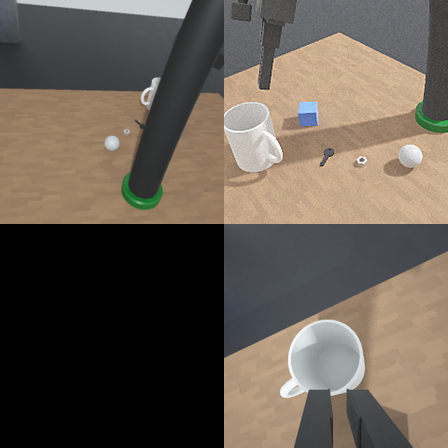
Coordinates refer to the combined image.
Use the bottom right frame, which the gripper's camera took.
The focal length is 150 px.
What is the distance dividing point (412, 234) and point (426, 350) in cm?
116.1

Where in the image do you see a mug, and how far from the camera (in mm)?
(324, 359), 248 mm

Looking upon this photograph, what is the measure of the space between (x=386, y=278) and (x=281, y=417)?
1.00 meters

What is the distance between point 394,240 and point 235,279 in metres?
1.34

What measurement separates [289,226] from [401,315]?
158.9 cm

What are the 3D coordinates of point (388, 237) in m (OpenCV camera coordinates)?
(0.364, -0.695, 1.094)

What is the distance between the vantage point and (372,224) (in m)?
1.16

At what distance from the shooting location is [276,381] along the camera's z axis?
0.26 m

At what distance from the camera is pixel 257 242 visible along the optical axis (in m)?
1.39

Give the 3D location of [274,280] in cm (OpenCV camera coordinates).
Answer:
(-50.8, -45.6, 119.2)

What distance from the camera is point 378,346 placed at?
0.24 meters

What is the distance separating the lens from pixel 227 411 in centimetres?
25.6

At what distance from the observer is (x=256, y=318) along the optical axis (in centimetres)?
110.6

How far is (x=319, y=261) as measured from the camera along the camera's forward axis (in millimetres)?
1157

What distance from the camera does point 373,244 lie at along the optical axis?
1.10 m
